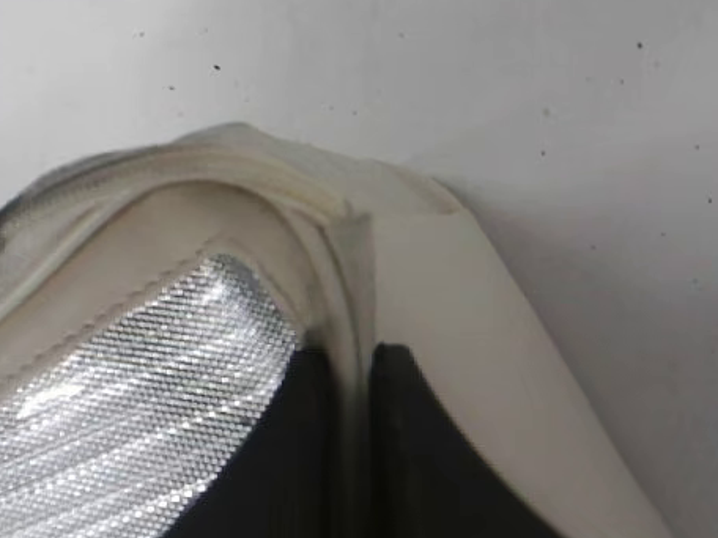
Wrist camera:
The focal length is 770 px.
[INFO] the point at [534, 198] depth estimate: 7 in
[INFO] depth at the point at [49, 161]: 9 in
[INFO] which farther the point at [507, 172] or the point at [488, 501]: The point at [507, 172]
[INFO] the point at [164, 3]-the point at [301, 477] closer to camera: The point at [301, 477]
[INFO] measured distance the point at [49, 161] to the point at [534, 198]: 6 in
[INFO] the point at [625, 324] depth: 7 in
